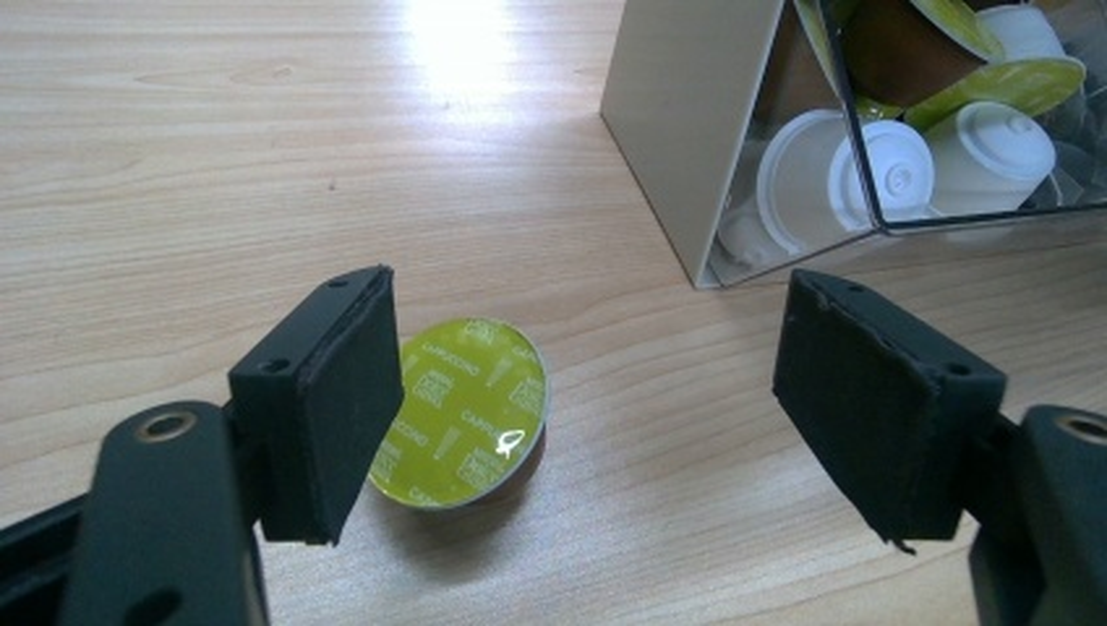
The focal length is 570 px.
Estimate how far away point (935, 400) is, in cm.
7.0
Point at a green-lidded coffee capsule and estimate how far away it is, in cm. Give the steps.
Location: (466, 413)
Edges: (441, 507), (489, 320)
Size in pixels = √((489 − 441)² + (507 − 320)²) = 193 px
Real size ≈ 5.1 cm
Distance = focal length × real size ÷ size in pixels = 570 × 5.1 ÷ 193 = 15.1 cm
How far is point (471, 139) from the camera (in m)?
0.270
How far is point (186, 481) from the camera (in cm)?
6.0
